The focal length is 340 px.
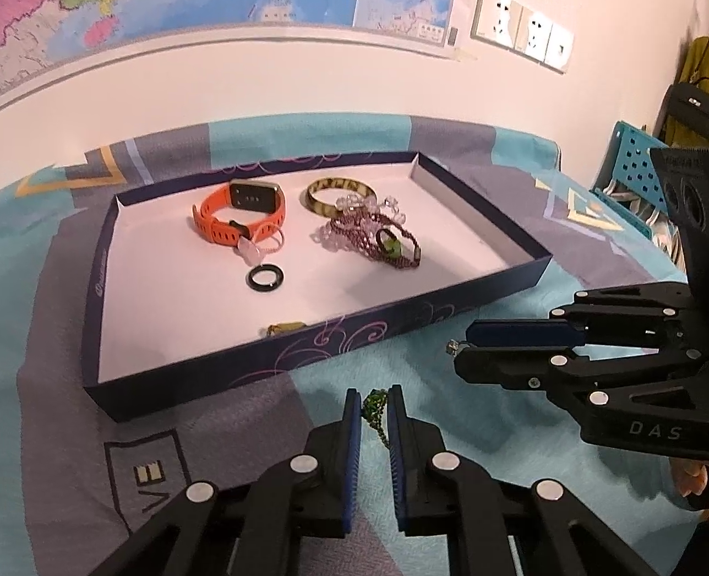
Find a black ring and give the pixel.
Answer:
(264, 278)

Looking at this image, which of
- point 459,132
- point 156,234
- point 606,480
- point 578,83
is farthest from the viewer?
point 578,83

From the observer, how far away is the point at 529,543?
5.3cm

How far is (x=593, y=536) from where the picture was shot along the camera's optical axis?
0.04 metres

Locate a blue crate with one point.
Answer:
(627, 158)

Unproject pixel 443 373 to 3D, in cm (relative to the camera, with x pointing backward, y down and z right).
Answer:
(-17.3, 4.5, 4.8)

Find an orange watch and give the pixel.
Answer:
[239,211]

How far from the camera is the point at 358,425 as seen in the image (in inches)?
3.84

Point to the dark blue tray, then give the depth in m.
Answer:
(314, 342), 0.153 m

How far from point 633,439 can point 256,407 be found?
0.16 meters

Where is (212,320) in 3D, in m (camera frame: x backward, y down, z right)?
(-0.178, 0.017, -0.080)

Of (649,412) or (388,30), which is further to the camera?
(388,30)

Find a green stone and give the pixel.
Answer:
(375,408)

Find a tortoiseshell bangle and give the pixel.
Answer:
[339,195]

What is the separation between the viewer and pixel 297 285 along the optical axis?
20.6 centimetres

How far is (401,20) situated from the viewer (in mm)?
316

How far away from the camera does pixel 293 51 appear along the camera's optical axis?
30.2cm

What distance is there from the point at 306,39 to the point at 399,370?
35.2cm

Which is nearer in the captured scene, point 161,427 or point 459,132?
point 161,427

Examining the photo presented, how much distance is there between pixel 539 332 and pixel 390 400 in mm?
86

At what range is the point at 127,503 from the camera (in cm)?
9.8

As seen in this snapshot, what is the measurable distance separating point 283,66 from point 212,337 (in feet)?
1.00

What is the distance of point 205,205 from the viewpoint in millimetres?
234
